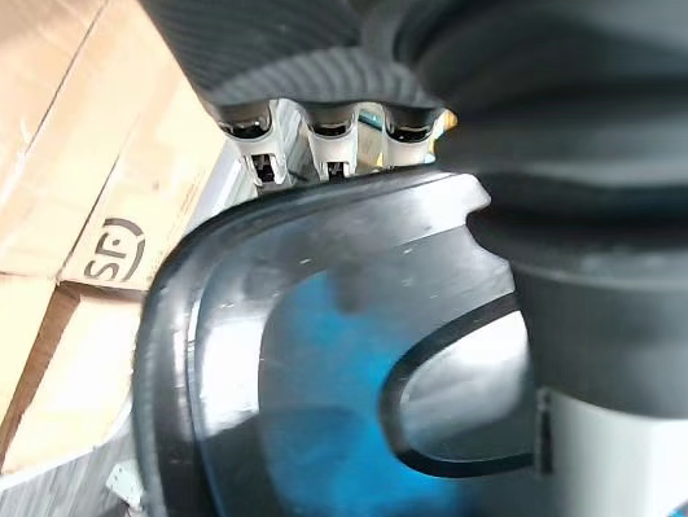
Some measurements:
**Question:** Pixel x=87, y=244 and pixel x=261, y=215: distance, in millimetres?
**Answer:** Around 417 millimetres, point to point.

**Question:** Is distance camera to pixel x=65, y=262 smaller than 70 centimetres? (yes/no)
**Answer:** Yes

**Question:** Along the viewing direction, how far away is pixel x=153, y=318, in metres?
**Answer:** Roughly 0.089 metres from the viewpoint.

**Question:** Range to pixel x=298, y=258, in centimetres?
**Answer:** About 10.7 centimetres from the camera.

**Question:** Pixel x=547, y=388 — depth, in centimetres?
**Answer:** 6.1 centimetres or so.

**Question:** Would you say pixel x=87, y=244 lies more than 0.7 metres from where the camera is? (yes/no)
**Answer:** No

